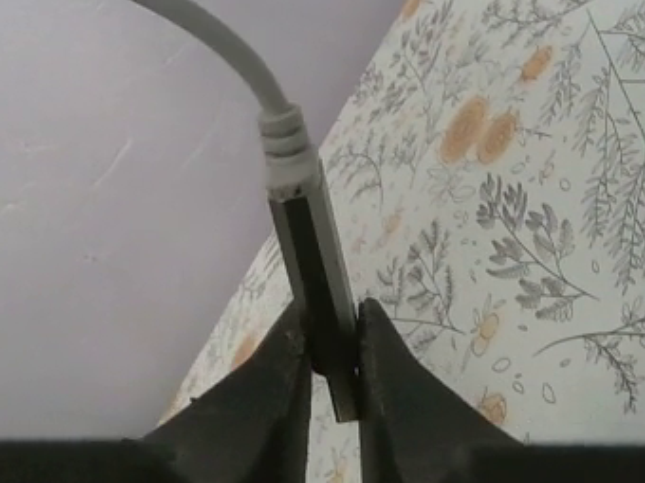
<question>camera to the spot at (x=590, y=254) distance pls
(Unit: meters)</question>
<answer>0.250</answer>
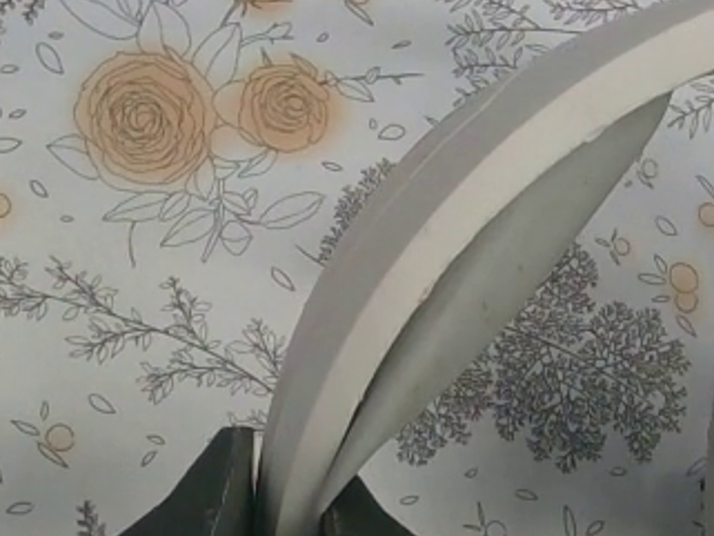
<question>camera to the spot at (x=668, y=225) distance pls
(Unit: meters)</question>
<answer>0.297</answer>
